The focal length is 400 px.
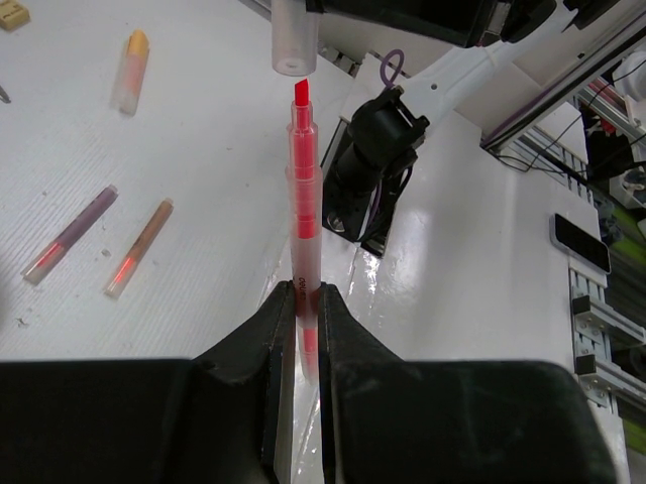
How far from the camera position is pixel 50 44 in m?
0.445

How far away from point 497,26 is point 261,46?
1.780ft

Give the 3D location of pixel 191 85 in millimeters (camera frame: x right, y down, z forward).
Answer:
(-175, -211, 510)

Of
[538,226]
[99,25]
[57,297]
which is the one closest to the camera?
[57,297]

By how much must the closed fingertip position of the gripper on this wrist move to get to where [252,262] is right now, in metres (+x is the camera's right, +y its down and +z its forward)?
(-0.077, 0.001, 0.298)

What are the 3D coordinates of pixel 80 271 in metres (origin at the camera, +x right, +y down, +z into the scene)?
(-0.229, 0.023, 0.366)

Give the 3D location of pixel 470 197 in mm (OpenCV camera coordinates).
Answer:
(249, -87, 676)

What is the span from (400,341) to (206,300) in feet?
0.789

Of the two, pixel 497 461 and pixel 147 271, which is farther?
pixel 147 271

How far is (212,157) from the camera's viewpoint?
0.480 m

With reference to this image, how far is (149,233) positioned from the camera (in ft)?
1.339

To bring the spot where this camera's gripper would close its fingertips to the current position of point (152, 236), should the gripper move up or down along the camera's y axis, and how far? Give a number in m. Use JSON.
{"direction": "up", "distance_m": 0.028}

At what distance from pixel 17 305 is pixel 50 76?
260 millimetres

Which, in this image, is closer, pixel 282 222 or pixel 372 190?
pixel 282 222

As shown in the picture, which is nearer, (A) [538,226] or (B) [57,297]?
(B) [57,297]

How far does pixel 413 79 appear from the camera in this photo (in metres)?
0.436

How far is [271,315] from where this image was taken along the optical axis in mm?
107

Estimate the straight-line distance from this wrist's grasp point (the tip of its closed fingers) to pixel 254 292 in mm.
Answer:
296

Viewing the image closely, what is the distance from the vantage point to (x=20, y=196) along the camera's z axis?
36.9 centimetres

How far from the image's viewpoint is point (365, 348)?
8.4cm

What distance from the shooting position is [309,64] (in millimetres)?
89

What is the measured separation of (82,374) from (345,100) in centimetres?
65.3

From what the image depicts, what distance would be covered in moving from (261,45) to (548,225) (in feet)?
1.988

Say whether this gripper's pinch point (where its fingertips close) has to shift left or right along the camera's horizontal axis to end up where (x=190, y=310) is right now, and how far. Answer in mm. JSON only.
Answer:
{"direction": "left", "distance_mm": 130}

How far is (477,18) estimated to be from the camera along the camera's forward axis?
0.124 metres

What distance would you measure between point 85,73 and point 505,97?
654 mm

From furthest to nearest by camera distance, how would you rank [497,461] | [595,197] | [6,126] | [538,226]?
[595,197] → [538,226] → [6,126] → [497,461]
